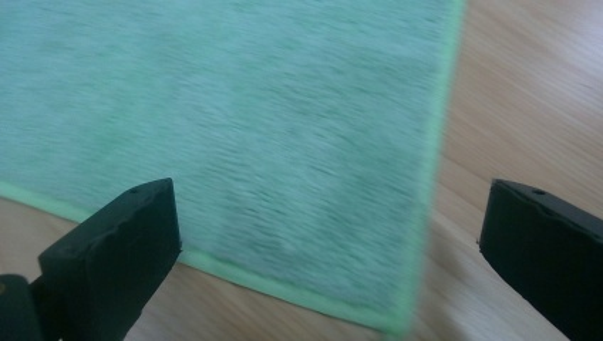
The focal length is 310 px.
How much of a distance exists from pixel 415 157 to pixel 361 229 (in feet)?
0.13

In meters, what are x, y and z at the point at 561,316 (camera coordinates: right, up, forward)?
(0.054, -0.031, 0.064)

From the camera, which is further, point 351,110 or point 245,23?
point 245,23

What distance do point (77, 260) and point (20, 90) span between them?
0.470 ft

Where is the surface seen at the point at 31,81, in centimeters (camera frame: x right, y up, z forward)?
(-12.9, 4.2, 14.7)

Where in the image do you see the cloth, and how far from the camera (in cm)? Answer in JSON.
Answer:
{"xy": [235, 134], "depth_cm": 13.2}

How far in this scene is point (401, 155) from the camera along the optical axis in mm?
126

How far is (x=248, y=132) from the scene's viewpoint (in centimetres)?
13.2

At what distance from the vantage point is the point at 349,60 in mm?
147

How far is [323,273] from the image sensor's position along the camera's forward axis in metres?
0.11

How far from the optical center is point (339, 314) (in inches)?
4.04

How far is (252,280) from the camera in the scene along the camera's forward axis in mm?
108

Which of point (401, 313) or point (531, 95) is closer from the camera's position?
point (401, 313)

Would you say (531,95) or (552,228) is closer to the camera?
(552,228)

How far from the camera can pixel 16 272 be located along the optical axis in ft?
0.36

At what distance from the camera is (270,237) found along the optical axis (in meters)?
0.11

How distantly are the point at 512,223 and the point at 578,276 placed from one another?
0.02 m

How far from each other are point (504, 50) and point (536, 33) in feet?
0.07
